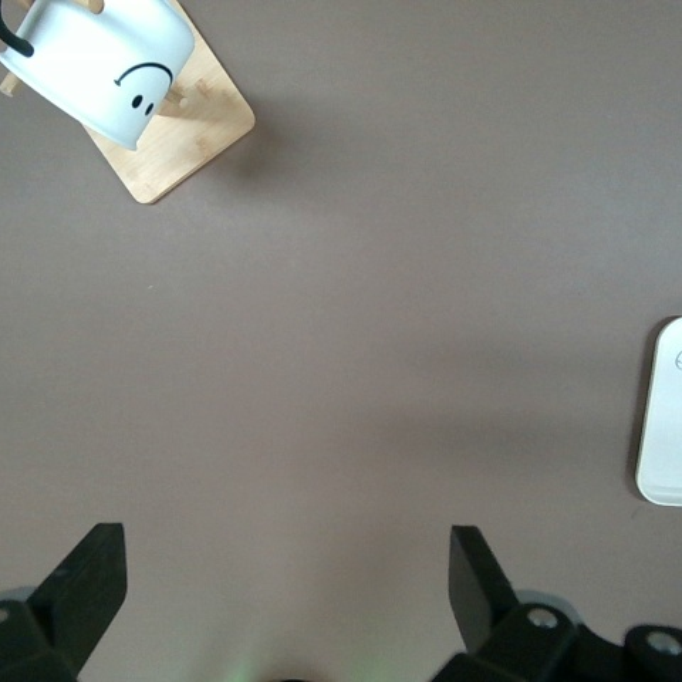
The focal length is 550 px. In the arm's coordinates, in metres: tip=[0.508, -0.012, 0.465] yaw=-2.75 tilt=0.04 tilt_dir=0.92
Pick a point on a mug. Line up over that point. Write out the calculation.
Mug: pixel (108, 64)
Going straight down, the gripper lands at: (330, 355)
Offset right in the image ≈ -0.123 m
Offset up in the image ≈ 0.216 m
Image right, in the arm's axes = (cos(yaw), sin(yaw)) = (cos(-2.75), sin(-2.75)) = (-0.924, -0.382)
Image up, in the arm's axes = (-sin(yaw), cos(yaw)) = (0.382, -0.924)
Move = offset right × image right + offset up × image up = -0.123 × (-0.924, -0.382) + 0.216 × (0.382, -0.924) = (0.196, -0.153) m
Goal = tip + move = (0.508, -0.012) + (0.196, -0.153) = (0.704, -0.165) m
Length of the move = √(0.196² + (-0.153)²) = 0.249 m
Lined up to begin with (within 0.02 m)? 0.249 ≥ 0.02, so no
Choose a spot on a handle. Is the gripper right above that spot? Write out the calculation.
Handle: pixel (16, 43)
Going straight down, the gripper lands at: (330, 355)
Offset right in the image ≈ -0.167 m
Offset up in the image ≈ 0.222 m
Image right, in the arm's axes = (cos(yaw), sin(yaw)) = (cos(-2.75), sin(-2.75)) = (-0.924, -0.382)
Image up, in the arm's axes = (-sin(yaw), cos(yaw)) = (0.382, -0.924)
Move = offset right × image right + offset up × image up = -0.167 × (-0.924, -0.382) + 0.222 × (0.382, -0.924) = (0.239, -0.141) m
Goal = tip + move = (0.508, -0.012) + (0.239, -0.141) = (0.747, -0.153) m
Length of the move = √(0.239² + (-0.141)²) = 0.277 m
Lined up (within 0.02 m)? 0.277 ≥ 0.02, so no
